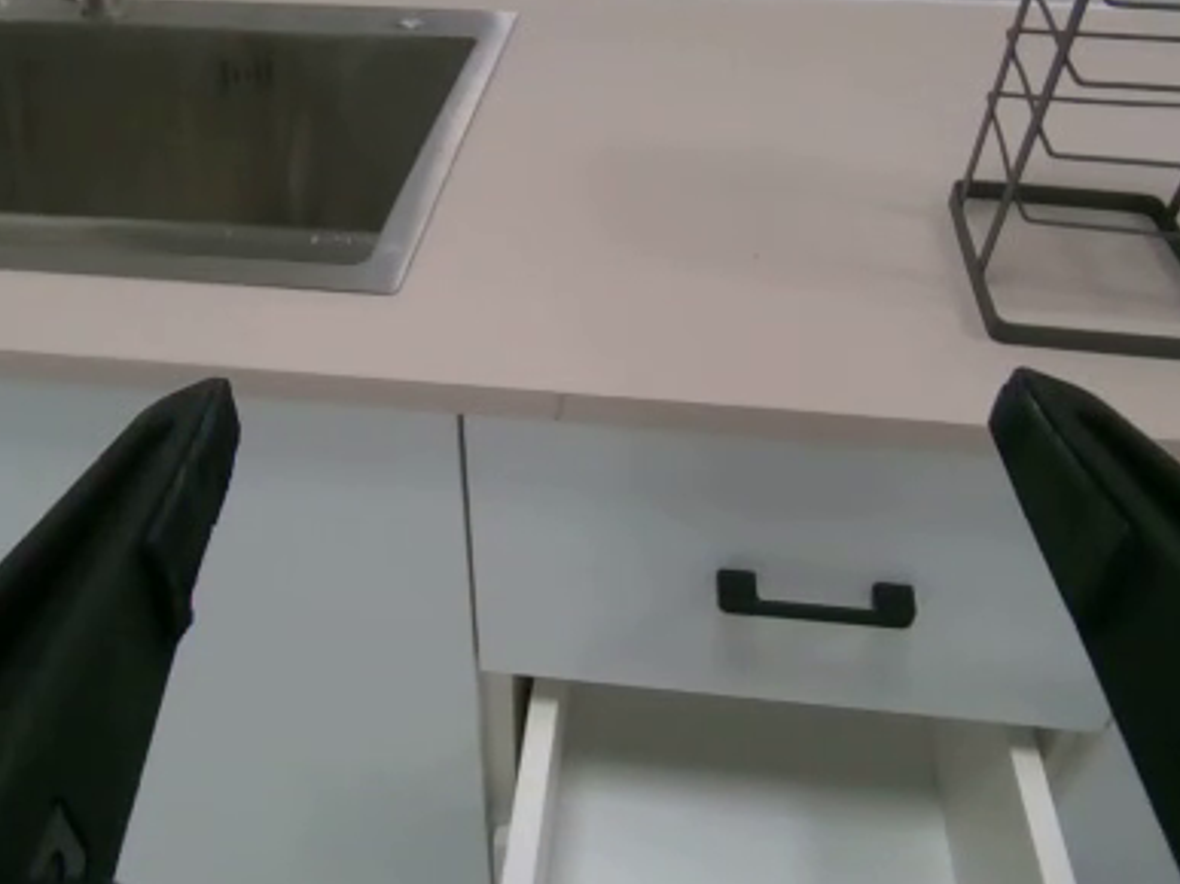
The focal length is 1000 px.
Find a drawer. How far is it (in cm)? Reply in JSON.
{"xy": [742, 827], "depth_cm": 72.1}
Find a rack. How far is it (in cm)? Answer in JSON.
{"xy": [1154, 211], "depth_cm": 56.3}
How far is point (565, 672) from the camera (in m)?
0.597
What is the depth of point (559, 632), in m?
0.574
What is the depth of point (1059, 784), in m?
0.636
